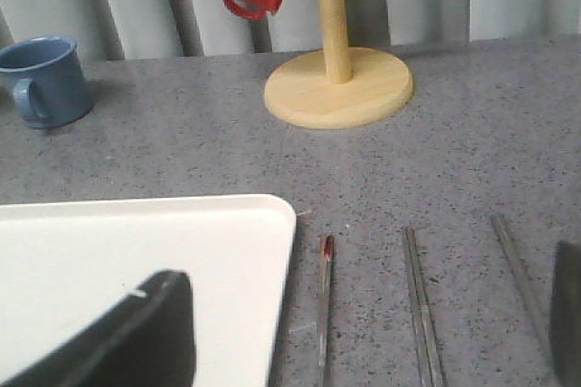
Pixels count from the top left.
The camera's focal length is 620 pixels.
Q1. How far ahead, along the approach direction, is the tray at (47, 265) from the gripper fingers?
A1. approximately 27.3 cm

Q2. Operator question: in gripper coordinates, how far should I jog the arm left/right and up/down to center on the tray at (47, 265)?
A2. 22.3 cm to the left, 16.0 cm down

